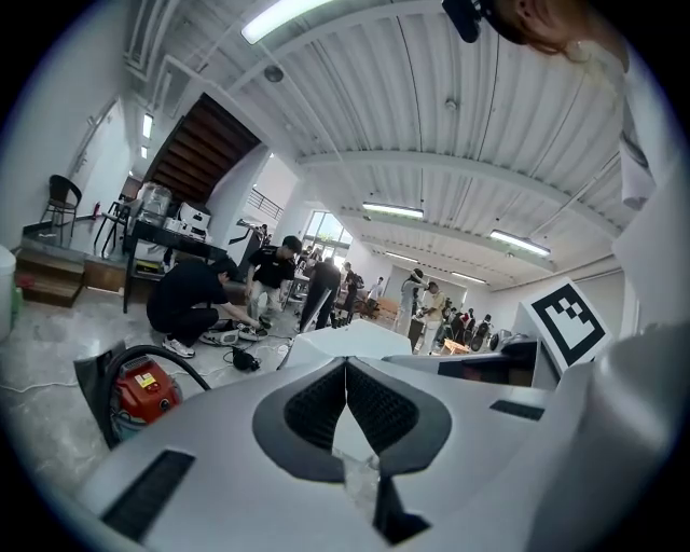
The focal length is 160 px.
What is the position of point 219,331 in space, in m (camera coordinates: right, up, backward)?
(-1.287, -0.548, -1.407)

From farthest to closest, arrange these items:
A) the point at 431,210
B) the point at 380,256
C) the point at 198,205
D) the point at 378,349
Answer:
the point at 380,256 → the point at 431,210 → the point at 198,205 → the point at 378,349

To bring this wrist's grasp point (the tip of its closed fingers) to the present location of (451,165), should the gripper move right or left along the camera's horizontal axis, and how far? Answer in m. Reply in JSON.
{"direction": "right", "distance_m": 1.293}

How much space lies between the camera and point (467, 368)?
0.093 m

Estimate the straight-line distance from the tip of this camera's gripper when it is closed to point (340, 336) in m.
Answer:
1.187

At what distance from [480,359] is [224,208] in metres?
3.355

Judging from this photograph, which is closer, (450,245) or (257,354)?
(257,354)

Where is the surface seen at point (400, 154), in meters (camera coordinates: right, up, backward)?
(0.752, 1.657, -1.811)

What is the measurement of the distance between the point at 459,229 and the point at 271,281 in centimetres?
371.6

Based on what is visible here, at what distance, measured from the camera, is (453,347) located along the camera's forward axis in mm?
3300

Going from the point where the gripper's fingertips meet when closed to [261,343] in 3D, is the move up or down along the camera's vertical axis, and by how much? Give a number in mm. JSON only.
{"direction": "down", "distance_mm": 676}

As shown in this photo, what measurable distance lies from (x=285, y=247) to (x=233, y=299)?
1.436 metres

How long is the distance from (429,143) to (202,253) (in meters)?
2.881

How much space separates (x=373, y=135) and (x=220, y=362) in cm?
299.2

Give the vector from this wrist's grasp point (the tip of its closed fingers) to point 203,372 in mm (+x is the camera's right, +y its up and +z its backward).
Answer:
(-1026, -627, -754)

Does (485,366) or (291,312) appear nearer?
(485,366)

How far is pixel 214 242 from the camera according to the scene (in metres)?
2.267

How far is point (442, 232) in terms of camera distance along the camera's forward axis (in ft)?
10.596

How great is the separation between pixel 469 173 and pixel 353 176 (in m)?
1.955

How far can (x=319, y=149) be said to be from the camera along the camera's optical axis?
2278 mm

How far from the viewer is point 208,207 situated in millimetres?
2690

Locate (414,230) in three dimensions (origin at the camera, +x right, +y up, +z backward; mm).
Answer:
(1795, 1238, -3892)

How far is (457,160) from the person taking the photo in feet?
4.938

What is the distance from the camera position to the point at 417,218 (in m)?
3.367

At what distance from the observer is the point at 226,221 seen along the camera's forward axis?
7.214ft

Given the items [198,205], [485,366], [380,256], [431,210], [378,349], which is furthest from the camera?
[380,256]

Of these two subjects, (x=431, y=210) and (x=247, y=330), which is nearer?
(x=247, y=330)
